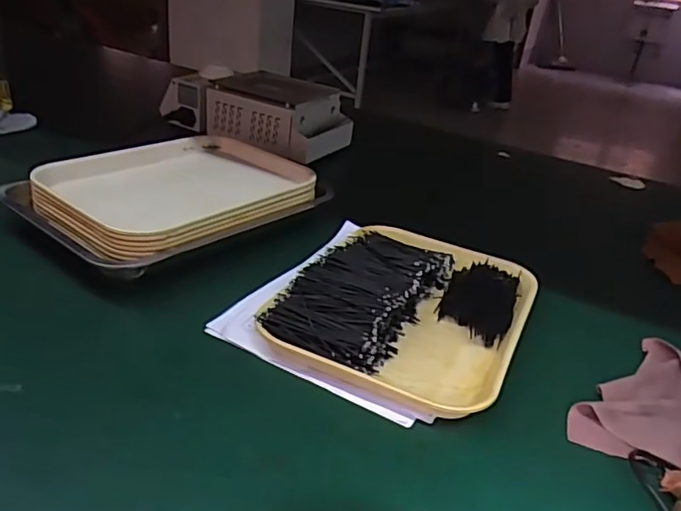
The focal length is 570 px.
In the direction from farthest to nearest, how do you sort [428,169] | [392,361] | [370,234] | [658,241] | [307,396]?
[428,169] → [658,241] → [370,234] → [392,361] → [307,396]

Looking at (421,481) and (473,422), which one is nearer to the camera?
(421,481)

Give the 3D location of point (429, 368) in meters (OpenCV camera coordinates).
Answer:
(0.080, 0.101, 0.514)

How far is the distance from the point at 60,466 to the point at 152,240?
23.8 cm

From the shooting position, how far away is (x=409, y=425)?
0.453 m

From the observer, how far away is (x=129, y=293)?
1.841 feet

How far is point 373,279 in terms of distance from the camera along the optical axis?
540 millimetres

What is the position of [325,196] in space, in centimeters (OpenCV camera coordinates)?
(-2.0, -7.8, 75.4)

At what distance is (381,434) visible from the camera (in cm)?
44.2

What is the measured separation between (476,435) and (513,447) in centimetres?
2.9

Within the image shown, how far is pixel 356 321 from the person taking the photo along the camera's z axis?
0.505 metres

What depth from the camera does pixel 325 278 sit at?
0.548 metres

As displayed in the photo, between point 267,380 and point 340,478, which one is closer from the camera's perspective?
point 340,478

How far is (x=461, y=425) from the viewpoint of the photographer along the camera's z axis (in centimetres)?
46.2

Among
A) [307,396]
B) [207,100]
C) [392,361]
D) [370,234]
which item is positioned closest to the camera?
[307,396]

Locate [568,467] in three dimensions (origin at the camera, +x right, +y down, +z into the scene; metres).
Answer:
(0.174, 0.162, 0.440)

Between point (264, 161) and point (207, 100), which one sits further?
point (207, 100)

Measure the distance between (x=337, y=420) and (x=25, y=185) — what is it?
0.444 metres

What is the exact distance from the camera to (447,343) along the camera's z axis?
55.3 cm

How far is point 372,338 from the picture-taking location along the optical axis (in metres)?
0.493

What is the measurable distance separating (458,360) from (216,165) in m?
0.431

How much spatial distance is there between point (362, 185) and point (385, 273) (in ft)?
2.634

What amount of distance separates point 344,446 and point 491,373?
15.8 cm
